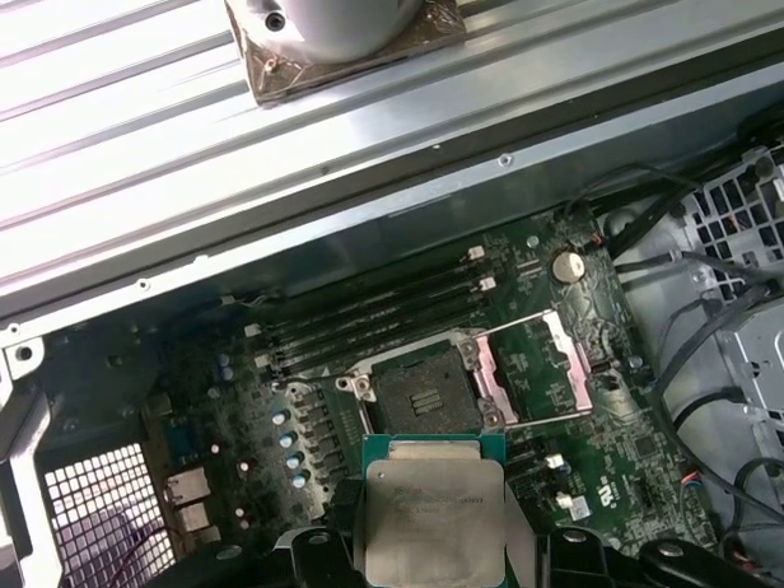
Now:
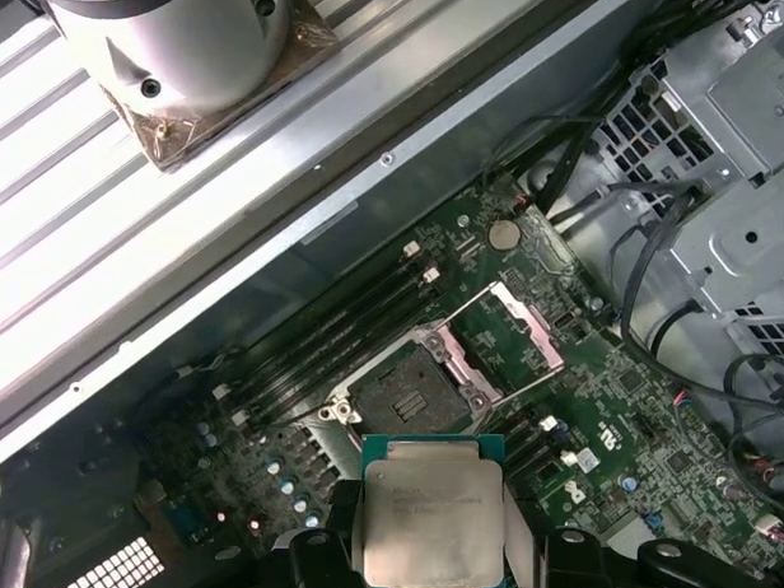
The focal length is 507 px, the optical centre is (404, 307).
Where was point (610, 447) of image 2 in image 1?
[605, 503]
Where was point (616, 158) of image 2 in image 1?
[699, 228]
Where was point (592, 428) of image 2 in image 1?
[593, 479]
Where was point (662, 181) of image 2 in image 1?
[740, 264]
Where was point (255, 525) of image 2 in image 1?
[244, 466]
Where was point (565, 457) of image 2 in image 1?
[561, 499]
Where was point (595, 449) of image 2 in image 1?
[589, 500]
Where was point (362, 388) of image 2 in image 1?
[385, 370]
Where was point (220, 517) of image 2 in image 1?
[214, 449]
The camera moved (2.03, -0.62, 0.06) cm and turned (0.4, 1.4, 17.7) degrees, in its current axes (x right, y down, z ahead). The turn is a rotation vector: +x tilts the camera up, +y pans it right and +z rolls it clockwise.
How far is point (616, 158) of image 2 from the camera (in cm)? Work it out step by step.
Match in image 1: (699, 228)
Lens distortion: small
Corrected for the turn = (699, 228) rotated by (-0.4, -1.4, -17.7) degrees = (646, 150)
Disparity in x = 646 - 616 = 30 px
Pixels from centre = 646 - 404 = 242 px
Depth = (focal length · move right - pixels from centre · move ahead) / disparity = (507 · 2.03 - 242 · 0.06) / 30 = (1029.21 - 14.52) / 30 = 1014.69 / 30 = 33.8 cm
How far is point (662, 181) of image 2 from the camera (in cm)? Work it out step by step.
Match in image 1: (740, 264)
Lens distortion: small
Corrected for the turn = (740, 264) rotated by (-0.4, -1.4, -17.7) degrees = (694, 172)
Disparity in x = 694 - 662 = 32 px
Pixels from centre = 694 - 404 = 290 px
Depth = (focal length · move right - pixels from centre · move ahead) / disparity = (507 · 2.03 - 290 · 0.06) / 32 = (1029.21 - 17.4) / 32 = 1011.81 / 32 = 31.6 cm
